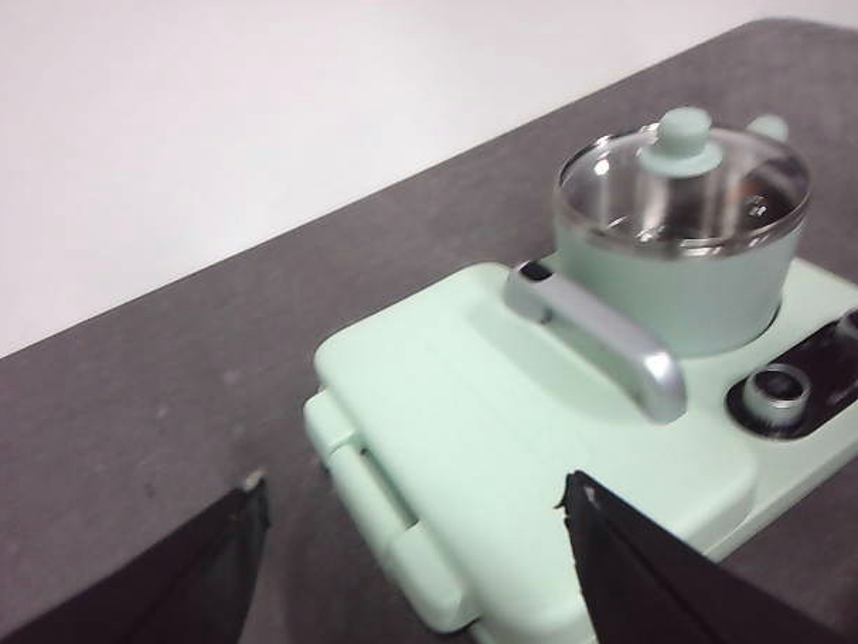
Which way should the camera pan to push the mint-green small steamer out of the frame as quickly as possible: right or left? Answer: left
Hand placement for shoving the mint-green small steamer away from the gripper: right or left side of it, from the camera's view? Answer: left
